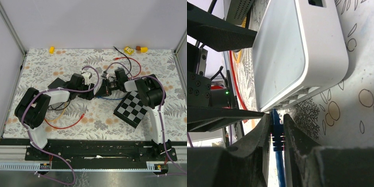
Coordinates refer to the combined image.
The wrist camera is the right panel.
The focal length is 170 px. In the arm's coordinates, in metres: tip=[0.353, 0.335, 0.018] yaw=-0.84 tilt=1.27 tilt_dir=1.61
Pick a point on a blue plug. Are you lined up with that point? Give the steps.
Blue plug: pixel (276, 130)
Going straight down, the gripper lands at: (277, 116)
Gap right in the image ≈ 0.014 m
Gap up in the image ≈ -0.007 m
Image right, in the arm's axes = (cos(yaw), sin(yaw)) = (cos(-0.84), sin(-0.84)) = (0.667, -0.745)
Image up, in the arm's axes = (-sin(yaw), cos(yaw)) = (0.745, 0.667)
Move = gap right * image right + gap up * image up = 0.014 * (0.667, -0.745) + (-0.007) * (0.745, 0.667) = (0.004, -0.015) m
Goal = tip + move = (0.353, 0.335) + (0.004, -0.015) = (0.357, 0.320) m
Length of the move = sqrt(0.004^2 + (-0.015)^2) = 0.016 m
Lined up (within 0.02 m)? 0.016 < 0.02, so yes
